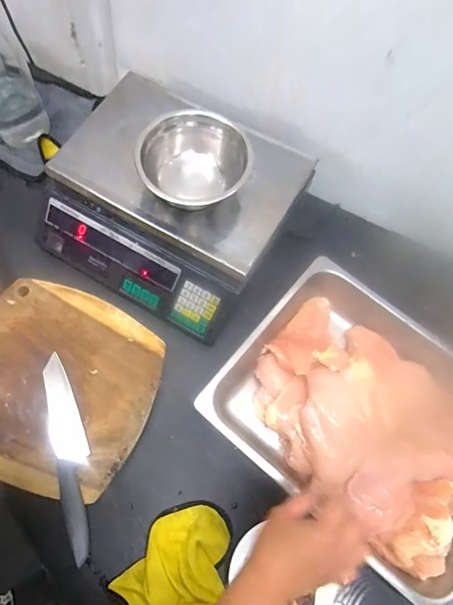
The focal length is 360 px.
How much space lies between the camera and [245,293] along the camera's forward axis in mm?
589

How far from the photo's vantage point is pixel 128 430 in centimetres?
47.5

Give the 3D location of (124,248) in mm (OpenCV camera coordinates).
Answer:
(-156, -78, 541)

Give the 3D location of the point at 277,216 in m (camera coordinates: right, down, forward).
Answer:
(0.065, -0.113, 0.531)

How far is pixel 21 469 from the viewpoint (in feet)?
1.427

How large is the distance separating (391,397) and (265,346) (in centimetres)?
18.6

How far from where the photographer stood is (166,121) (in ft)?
1.680

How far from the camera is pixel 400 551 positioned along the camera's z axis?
0.450 m

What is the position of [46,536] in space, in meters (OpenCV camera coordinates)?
(-0.234, 0.307, 0.417)

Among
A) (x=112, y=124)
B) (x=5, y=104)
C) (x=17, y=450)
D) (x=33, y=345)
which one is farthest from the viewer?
(x=5, y=104)

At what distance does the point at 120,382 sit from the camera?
502mm

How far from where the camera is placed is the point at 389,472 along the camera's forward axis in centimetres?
48.6

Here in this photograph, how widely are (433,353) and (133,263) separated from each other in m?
0.475

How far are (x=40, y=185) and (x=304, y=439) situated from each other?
0.599 m

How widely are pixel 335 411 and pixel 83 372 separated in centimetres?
35.2

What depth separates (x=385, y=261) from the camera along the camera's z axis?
68.5 cm

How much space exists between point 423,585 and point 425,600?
17 millimetres

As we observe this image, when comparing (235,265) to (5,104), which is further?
(5,104)

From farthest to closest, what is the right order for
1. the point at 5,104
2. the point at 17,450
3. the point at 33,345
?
1. the point at 5,104
2. the point at 33,345
3. the point at 17,450

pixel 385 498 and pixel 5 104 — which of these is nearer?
pixel 385 498

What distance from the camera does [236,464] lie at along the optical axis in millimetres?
500

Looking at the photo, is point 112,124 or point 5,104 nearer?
point 112,124

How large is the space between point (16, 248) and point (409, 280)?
2.214 ft
